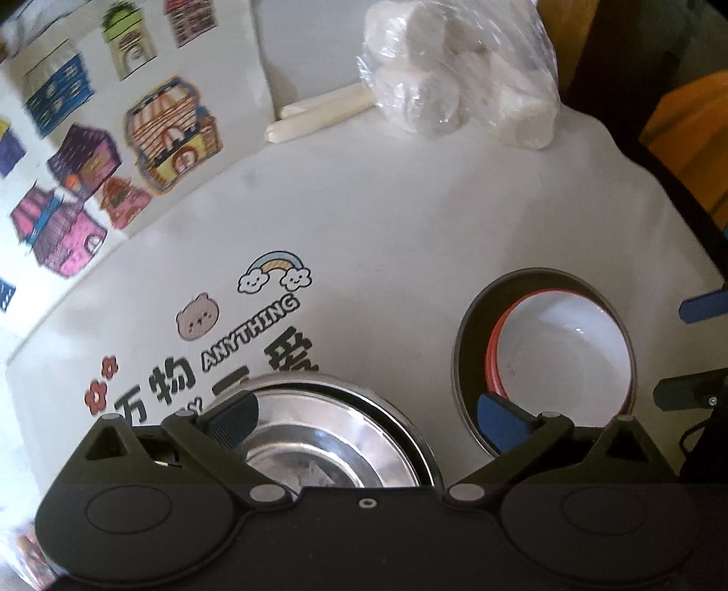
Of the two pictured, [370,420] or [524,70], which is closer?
[370,420]

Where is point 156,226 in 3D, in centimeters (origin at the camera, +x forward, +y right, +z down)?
(28.2, -20.9, -8.7)

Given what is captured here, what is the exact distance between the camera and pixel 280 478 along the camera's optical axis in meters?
0.198

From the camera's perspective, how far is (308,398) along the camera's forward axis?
19.7cm

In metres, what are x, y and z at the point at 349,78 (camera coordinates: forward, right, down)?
(0.306, -0.020, -0.259)

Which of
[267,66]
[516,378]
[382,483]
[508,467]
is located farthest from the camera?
[267,66]

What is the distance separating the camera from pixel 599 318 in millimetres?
174

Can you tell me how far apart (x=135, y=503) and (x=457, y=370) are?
16.1 cm

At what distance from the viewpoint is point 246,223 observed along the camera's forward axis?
0.912ft

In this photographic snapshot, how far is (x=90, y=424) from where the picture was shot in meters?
0.215

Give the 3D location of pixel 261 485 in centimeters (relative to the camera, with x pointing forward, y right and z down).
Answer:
(6.4, -2.3, 3.7)

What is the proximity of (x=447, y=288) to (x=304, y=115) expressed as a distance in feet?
0.741

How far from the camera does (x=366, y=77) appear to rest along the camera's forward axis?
261mm

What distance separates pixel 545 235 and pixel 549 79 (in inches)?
6.02

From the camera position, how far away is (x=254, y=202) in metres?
0.285

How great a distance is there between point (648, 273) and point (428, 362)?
24.4 cm

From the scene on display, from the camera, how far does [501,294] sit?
190 millimetres

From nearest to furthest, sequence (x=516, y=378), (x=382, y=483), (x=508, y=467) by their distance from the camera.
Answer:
1. (x=508, y=467)
2. (x=382, y=483)
3. (x=516, y=378)

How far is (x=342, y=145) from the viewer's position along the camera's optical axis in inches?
12.01

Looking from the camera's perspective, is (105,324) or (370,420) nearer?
(370,420)

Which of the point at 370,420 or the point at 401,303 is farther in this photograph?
the point at 401,303

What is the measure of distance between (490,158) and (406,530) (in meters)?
0.333

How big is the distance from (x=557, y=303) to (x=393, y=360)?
117 millimetres
